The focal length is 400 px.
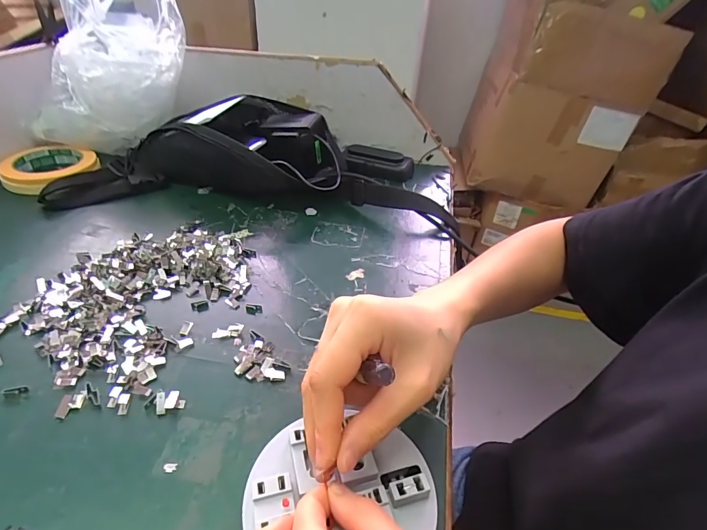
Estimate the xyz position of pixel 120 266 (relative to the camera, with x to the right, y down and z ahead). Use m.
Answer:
(-0.216, 0.002, 0.372)

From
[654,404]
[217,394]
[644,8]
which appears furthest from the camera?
[644,8]

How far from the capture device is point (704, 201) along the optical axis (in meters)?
0.249

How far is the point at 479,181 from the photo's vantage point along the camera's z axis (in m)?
1.375

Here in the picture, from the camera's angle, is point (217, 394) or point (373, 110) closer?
point (217, 394)

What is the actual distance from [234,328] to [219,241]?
119 mm

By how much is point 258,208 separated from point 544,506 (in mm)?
400

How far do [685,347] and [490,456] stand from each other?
0.224 meters

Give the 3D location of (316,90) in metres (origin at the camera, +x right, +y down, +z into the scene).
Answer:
(-0.054, -0.250, 0.579)

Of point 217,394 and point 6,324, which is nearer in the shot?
point 217,394

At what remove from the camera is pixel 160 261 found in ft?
1.257

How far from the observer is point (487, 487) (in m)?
0.340

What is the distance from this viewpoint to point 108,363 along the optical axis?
11.66 inches

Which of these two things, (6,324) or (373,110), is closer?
(6,324)

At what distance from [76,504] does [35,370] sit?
0.382ft

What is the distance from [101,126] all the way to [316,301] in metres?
0.408

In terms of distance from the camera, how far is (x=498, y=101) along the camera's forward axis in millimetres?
1308

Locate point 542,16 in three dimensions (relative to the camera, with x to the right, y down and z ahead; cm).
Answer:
(56.5, -74.6, 120.6)

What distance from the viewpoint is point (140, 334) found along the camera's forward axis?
1.042ft

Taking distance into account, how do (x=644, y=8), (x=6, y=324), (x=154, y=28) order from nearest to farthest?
(x=6, y=324) → (x=154, y=28) → (x=644, y=8)

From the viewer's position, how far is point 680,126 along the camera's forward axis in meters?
1.338

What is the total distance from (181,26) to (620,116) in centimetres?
126.7

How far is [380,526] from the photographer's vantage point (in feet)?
0.593
